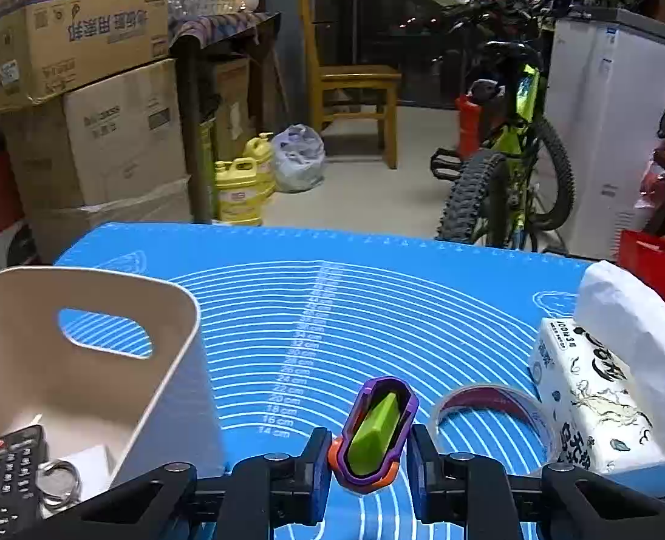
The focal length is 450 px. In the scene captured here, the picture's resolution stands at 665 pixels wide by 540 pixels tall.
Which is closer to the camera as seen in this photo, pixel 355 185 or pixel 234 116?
pixel 234 116

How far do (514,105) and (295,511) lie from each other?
93.4cm

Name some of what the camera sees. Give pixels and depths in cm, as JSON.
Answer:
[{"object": "blue mat", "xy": [312, 303], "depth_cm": 40.8}]

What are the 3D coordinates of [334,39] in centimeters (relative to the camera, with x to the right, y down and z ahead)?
(-1.5, -152.6, 271.7)

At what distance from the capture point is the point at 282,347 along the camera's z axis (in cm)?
36.0

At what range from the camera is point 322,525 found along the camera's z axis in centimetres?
22.9

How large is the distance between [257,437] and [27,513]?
16.3cm

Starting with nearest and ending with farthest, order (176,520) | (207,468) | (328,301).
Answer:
(176,520) < (207,468) < (328,301)

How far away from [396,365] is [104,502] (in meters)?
0.287

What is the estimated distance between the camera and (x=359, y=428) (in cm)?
11.7

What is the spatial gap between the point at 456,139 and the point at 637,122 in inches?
56.61

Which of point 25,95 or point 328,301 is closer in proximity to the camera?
point 328,301

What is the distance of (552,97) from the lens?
4.984ft

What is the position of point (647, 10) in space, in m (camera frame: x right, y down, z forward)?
(1.338, -1.239, 1.416)

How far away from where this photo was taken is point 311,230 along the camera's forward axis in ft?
1.724

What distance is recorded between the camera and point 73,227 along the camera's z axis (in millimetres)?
916

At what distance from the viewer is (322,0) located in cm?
224.8

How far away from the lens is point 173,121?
1117 millimetres
